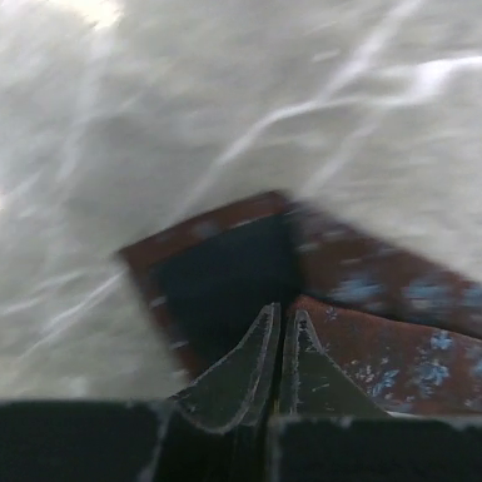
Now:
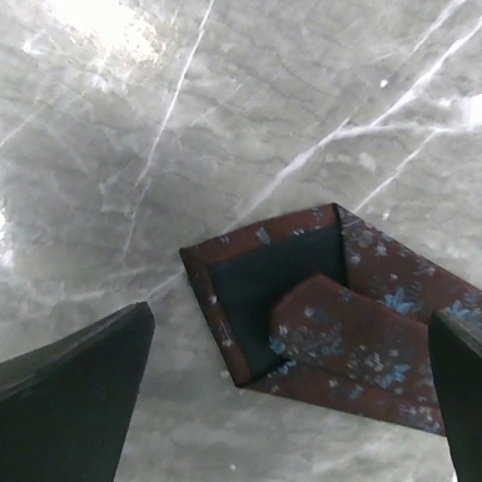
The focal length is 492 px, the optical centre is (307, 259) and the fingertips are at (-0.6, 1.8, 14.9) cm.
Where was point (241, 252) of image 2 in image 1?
[182, 248]
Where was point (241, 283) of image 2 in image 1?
[187, 279]
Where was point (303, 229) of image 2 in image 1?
[244, 221]
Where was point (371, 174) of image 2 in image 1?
[319, 154]
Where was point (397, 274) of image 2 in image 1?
[352, 259]
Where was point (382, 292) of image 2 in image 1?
[339, 279]
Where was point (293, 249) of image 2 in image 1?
[238, 241]
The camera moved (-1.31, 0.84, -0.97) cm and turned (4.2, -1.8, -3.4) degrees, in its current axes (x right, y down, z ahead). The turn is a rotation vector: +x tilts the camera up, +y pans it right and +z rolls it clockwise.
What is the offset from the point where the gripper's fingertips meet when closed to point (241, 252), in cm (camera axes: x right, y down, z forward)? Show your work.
Match in image 1: (182, 248)
Lens distortion: small
With the camera's turn undone = (182, 248) rotated by (-4.2, 1.8, 3.4) degrees = (198, 277)
Shift in x = 198 - 241 = -43 px
Pixels from centre = 198 - 307 = -109 px
Depth = (focal length * move right - pixels from centre * move ahead) / shift = (492 * (-1.31) - (-109) * (-0.97)) / (-43) = (-644.52 - 105.73) / (-43) = -750.25 / (-43) = 17.4 cm
Right of the camera = (x - centre x) * depth / focal length = (241 - 307) * 17.4 / 492 = -2.3 cm
Down from the camera = (y - centre y) * depth / focal length = (252 - 259) * 17.4 / 492 = -0.2 cm
Offset = (right, down, depth) - fingertips = (-2.3, -0.2, 17.4) - (-0.6, 1.8, 14.9) = (-1.7, -2.0, 2.5) cm
Between the fingers? no
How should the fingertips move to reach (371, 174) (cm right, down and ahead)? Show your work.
Match in image 1: (319, 154)
Lens distortion: small
With the camera's turn undone = (319, 154) rotated by (-4.2, 1.8, 3.4) degrees = (339, 192)
Shift in x = 339 - 371 = -32 px
Pixels from centre = 339 - 307 = 32 px
Depth = (focal length * move right - pixels from centre * move ahead) / shift = (492 * (-1.31) - 32 * (-0.97)) / (-32) = (-644.52 - (-31.04)) / (-32) = -613.48 / (-32) = 19.2 cm
Right of the camera = (x - centre x) * depth / focal length = (371 - 307) * 19.2 / 492 = 2.5 cm
Down from the camera = (y - centre y) * depth / focal length = (174 - 259) * 19.2 / 492 = -3.3 cm
Offset = (right, down, depth) - fingertips = (2.5, -3.3, 19.2) - (-0.6, 1.8, 14.9) = (3.1, -5.1, 4.3) cm
Between the fingers? no
